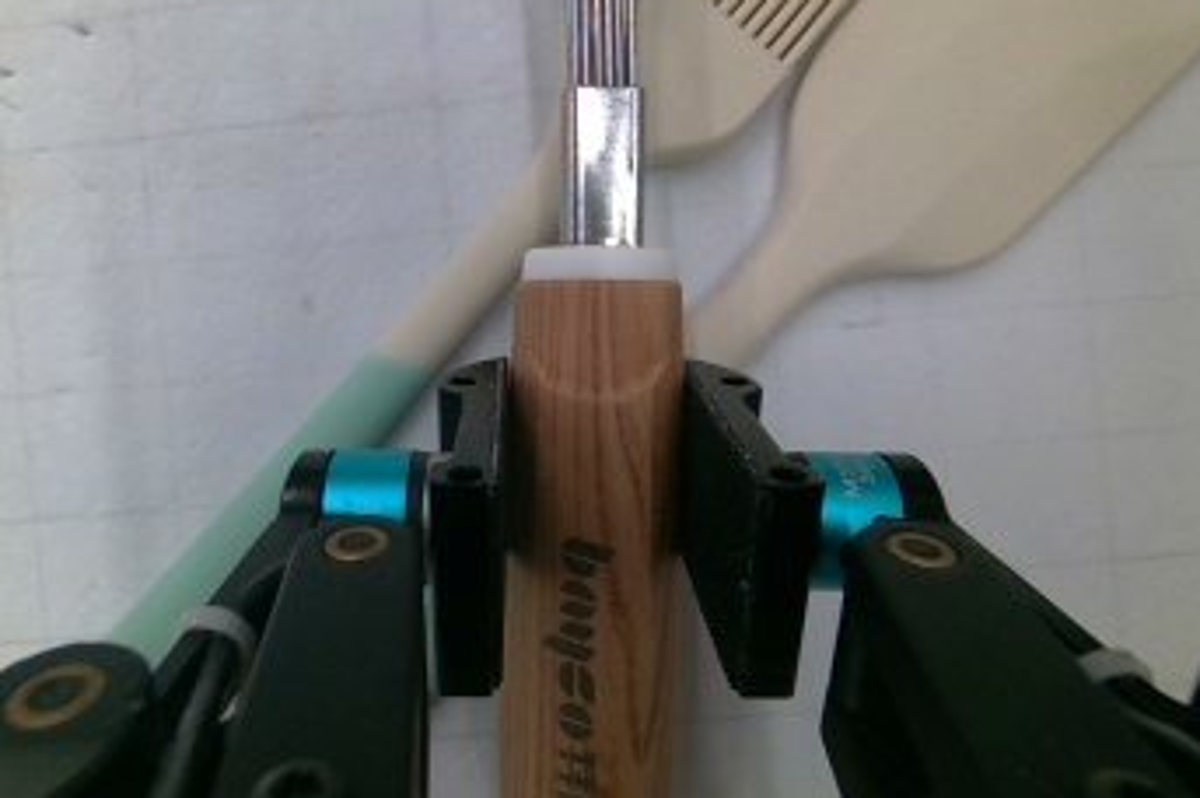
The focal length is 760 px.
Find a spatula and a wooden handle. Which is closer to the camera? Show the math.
Spatula: at (977, 78), depth ≈ 11.3 cm
Wooden handle: at (596, 337), depth ≈ 8.4 cm
Compare the depths: 8.4 < 11.3
Closer to the camera: wooden handle
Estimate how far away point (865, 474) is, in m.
0.074
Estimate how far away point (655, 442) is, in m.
0.084
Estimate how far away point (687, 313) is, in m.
0.115
